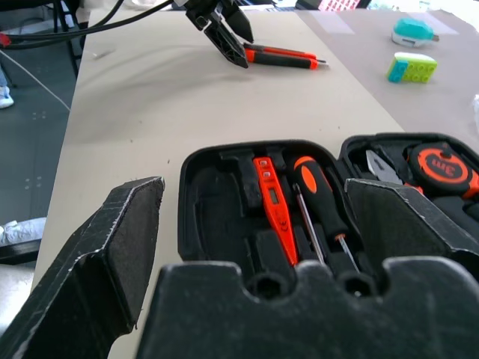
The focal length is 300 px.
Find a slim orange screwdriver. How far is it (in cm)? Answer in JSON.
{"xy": [271, 206], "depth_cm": 23.9}
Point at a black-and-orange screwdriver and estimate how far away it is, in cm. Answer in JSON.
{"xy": [318, 191], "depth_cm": 25.1}
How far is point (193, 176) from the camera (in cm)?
25.8
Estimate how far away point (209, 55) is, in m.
0.445
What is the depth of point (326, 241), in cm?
22.6
